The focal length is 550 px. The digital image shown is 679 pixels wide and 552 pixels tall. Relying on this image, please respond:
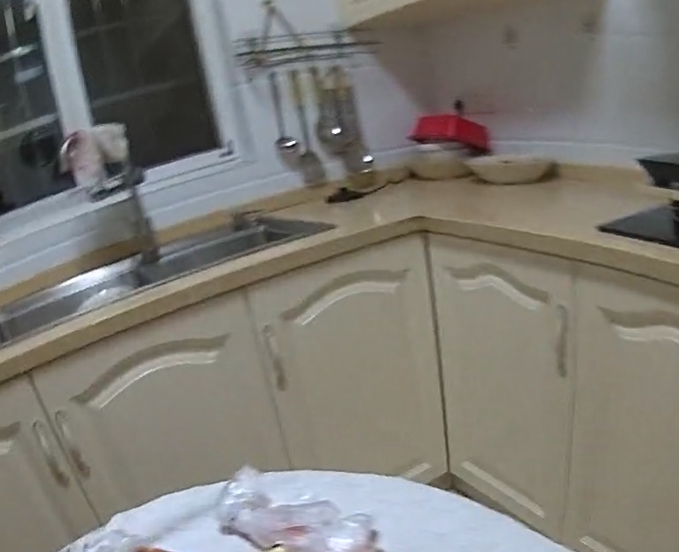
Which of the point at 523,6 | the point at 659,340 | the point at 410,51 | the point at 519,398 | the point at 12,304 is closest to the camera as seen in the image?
the point at 659,340

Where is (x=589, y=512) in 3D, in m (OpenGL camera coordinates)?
(0.522, -0.462, -0.963)

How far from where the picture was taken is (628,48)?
3.828 feet

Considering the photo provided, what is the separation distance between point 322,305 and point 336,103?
0.82m

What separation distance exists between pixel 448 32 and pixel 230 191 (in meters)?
0.88

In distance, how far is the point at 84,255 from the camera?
1363 mm

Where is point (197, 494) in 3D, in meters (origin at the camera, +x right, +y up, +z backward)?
(-0.142, -0.211, -0.494)

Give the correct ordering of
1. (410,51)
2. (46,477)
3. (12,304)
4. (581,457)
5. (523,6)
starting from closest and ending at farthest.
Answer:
1. (46,477)
2. (581,457)
3. (12,304)
4. (523,6)
5. (410,51)

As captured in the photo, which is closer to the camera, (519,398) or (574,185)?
(519,398)

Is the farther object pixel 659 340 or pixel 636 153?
pixel 636 153

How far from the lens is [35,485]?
2.798 ft

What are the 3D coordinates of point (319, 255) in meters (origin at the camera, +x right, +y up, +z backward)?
(-0.039, 0.042, -1.084)

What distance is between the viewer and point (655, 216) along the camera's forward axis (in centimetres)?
90.9

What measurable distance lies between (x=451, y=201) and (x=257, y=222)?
19.62 inches

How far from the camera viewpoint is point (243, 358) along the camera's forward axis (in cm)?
103.4

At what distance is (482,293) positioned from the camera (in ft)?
3.58

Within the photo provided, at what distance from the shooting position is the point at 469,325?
1160mm

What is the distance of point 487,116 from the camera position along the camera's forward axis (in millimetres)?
1654

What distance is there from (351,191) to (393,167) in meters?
0.26

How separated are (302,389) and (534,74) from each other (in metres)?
1.10

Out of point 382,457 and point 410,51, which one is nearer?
point 382,457

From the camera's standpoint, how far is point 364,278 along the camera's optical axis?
3.752 feet

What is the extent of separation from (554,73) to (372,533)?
55.45 inches
